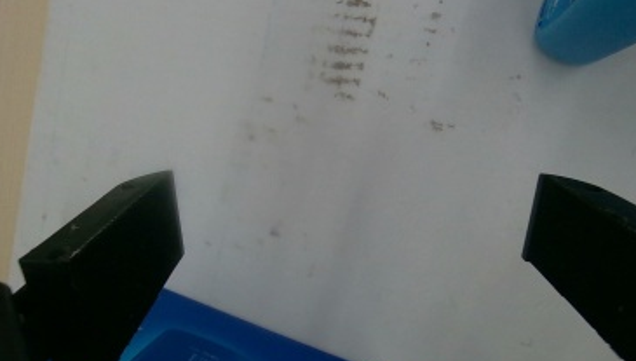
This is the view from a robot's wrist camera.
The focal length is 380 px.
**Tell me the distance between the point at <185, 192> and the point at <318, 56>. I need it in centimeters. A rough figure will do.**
Close to 15cm.

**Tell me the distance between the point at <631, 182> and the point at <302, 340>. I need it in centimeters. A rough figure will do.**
Close to 25cm.

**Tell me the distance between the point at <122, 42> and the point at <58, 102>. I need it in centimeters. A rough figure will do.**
Close to 8cm.

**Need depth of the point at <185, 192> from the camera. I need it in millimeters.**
About 308mm from the camera.

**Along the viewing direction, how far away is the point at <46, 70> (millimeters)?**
Around 326mm.

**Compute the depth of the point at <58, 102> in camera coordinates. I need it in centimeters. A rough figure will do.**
I'd estimate 33cm.

